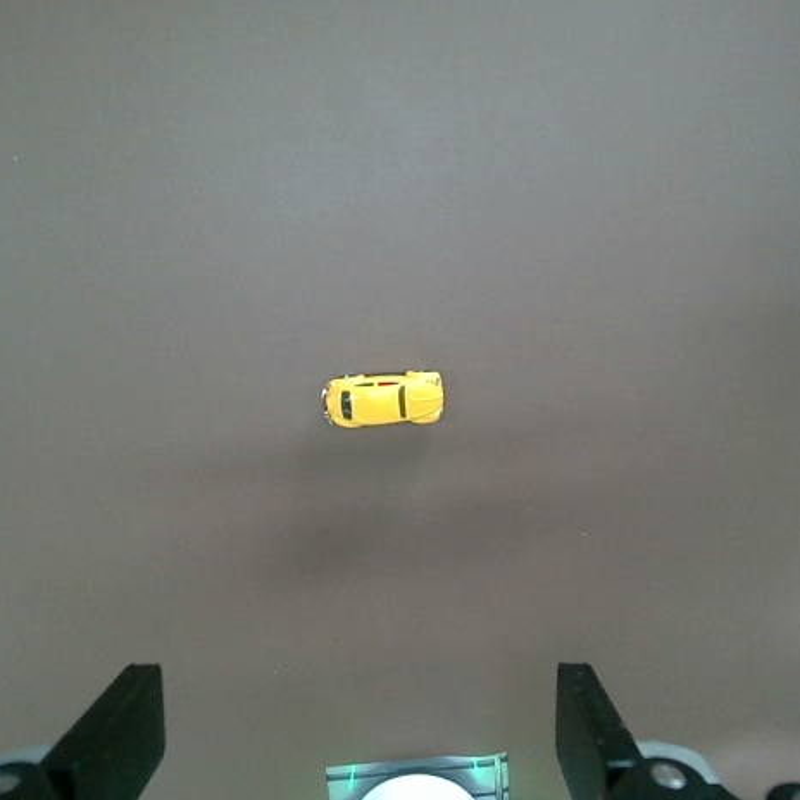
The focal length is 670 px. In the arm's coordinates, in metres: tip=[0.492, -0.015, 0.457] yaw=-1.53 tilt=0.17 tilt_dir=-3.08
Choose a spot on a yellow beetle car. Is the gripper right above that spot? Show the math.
Yellow beetle car: at (357, 400)
Spot straight below the gripper: (389, 360)
Gap right in the image ~ -0.028 m
Gap up in the image ~ -0.030 m
Image right, in the arm's axes = (cos(yaw), sin(yaw)) = (cos(-1.53), sin(-1.53)) = (0.041, -0.999)
Image up, in the arm's axes = (-sin(yaw), cos(yaw)) = (0.999, 0.041)
Move = gap right * image right + gap up * image up = -0.028 * (0.041, -0.999) + (-0.030) * (0.999, 0.041) = (-0.031, 0.027) m
New position = tip + move = (0.492, -0.015) + (-0.031, 0.027) = (0.461, 0.012) m
Length of the move = sqrt((-0.031)**2 + 0.027**2) = 0.041 m
Lined up (within 0.02 m)? 0.041 >= 0.02, so no
